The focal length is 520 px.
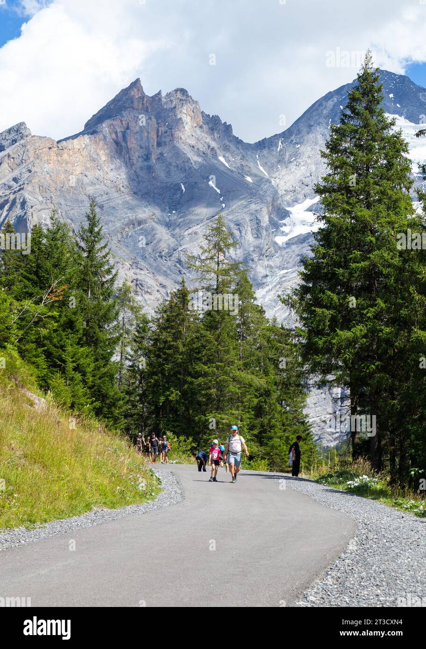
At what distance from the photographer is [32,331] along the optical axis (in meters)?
33.2

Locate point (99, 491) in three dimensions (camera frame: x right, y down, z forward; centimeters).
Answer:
(-245, 362, 1119)

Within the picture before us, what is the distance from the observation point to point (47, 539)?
7.43 meters

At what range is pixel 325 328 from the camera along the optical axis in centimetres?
2045

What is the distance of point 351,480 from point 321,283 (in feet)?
29.0

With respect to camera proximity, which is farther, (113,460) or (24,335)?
(24,335)

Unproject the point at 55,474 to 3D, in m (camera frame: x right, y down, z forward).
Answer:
(-3.18, 3.03, 10.46)

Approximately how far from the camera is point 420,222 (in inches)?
711

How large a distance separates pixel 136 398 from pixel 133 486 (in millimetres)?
47460

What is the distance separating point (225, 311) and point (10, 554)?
115 ft

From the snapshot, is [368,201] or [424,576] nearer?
[424,576]

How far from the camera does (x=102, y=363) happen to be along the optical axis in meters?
40.2

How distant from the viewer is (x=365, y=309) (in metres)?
19.7

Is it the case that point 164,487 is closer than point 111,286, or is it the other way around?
point 164,487

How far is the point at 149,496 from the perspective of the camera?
12.9 metres

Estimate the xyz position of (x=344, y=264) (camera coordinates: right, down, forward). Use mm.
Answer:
(5500, -2521, 21547)

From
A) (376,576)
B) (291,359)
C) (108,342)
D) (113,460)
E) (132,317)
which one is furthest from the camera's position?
(132,317)

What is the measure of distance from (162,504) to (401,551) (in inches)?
243

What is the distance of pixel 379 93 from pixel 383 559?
2464 cm

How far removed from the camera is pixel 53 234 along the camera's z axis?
3797 centimetres

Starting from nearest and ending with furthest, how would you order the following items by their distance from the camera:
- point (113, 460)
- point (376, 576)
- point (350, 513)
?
point (376, 576) < point (350, 513) < point (113, 460)

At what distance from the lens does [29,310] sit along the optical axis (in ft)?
96.7

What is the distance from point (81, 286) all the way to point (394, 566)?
40311 mm
